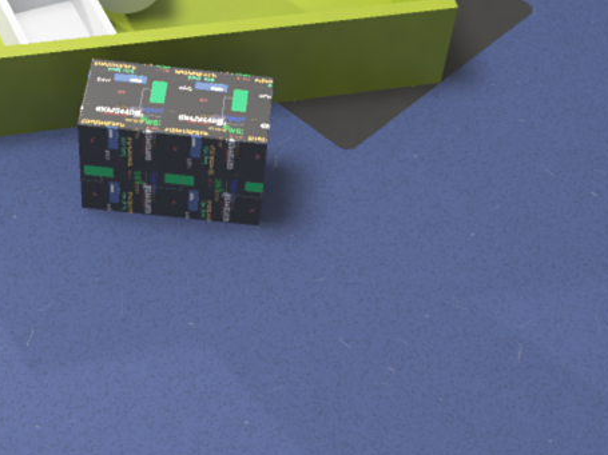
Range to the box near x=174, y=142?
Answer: 86.6 cm
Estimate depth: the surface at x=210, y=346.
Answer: 85.9 cm
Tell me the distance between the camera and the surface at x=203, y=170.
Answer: 88.5 cm
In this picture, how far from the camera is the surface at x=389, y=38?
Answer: 98.1 cm
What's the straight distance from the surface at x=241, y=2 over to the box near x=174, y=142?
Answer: 23.8 cm
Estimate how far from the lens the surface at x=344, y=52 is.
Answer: 98.1 cm
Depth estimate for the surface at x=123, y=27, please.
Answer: 103.6 cm
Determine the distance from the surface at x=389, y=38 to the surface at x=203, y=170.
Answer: 18.8 cm
